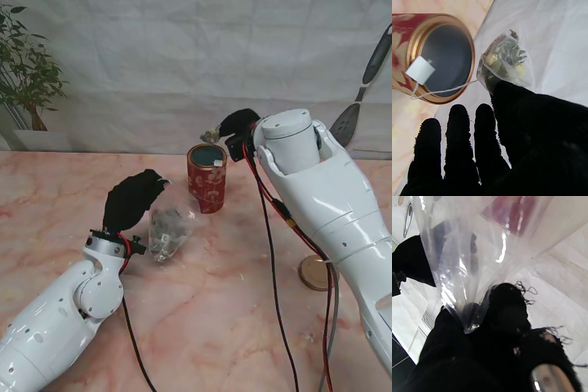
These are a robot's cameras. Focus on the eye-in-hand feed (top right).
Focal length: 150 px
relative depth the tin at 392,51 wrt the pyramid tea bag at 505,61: 29 mm.
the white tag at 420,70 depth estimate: 138 mm.
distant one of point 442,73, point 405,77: Point 442,73.
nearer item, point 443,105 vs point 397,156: Point 397,156.
